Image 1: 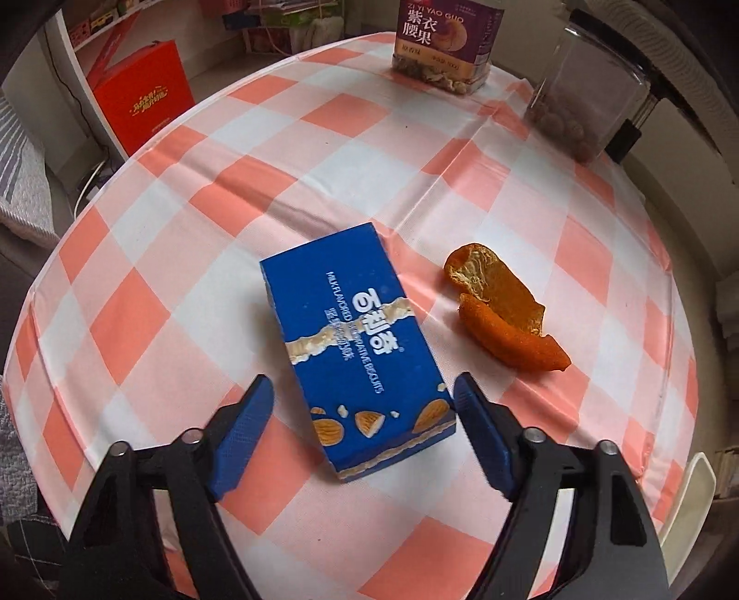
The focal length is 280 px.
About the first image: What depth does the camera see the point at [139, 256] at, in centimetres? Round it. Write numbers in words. Fourteen centimetres.
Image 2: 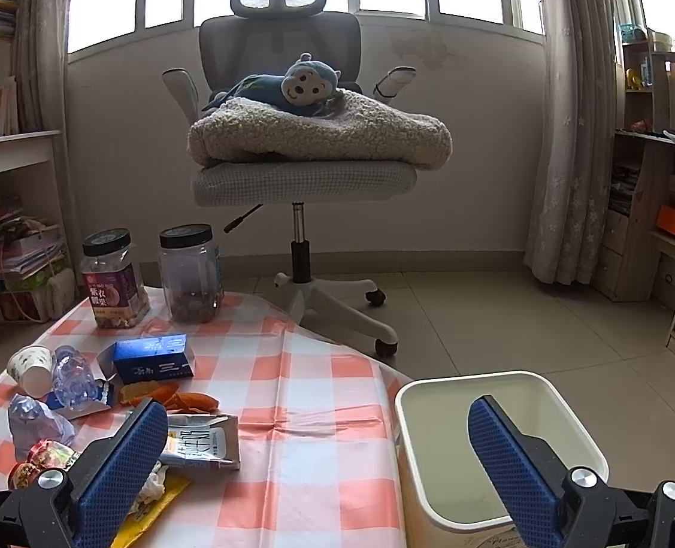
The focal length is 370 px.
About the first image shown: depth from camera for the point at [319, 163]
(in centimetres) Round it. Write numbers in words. Seventeen centimetres.
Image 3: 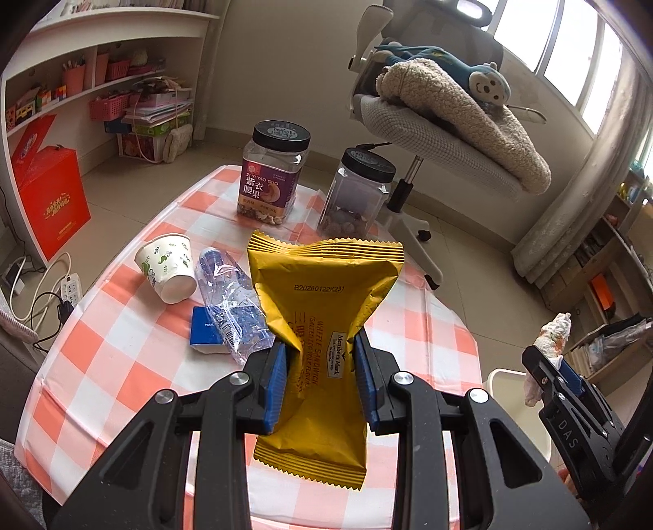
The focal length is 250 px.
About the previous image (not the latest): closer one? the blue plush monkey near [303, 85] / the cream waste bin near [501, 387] The cream waste bin.
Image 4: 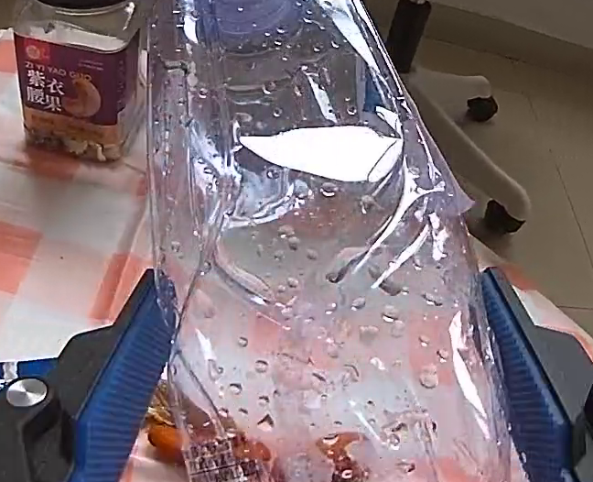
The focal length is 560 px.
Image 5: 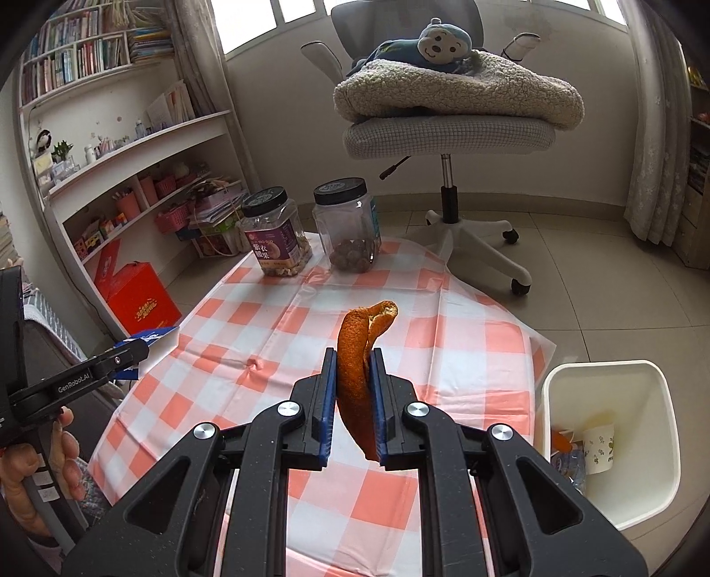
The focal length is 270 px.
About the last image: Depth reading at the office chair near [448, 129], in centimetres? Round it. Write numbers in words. Forty-one centimetres.
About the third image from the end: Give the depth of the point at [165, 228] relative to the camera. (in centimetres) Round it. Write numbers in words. Thirty-seven centimetres.
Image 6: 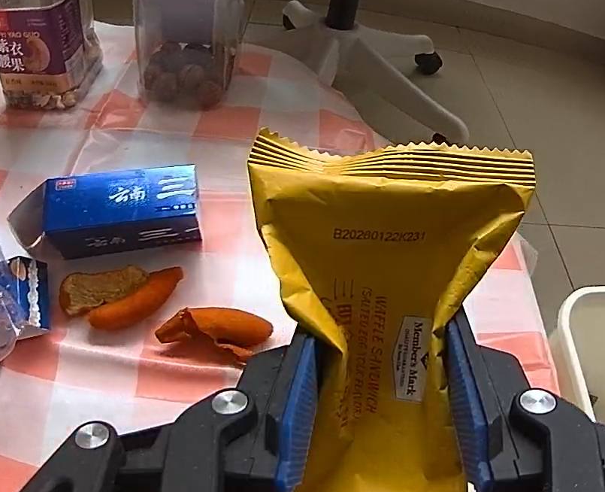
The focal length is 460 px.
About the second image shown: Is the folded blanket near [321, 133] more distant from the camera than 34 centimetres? Yes.
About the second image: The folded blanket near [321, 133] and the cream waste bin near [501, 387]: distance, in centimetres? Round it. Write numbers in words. Fifty-five centimetres.
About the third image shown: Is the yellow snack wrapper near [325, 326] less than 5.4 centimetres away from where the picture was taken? No.
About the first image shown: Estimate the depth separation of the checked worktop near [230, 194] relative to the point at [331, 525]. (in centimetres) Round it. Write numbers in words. Six centimetres.
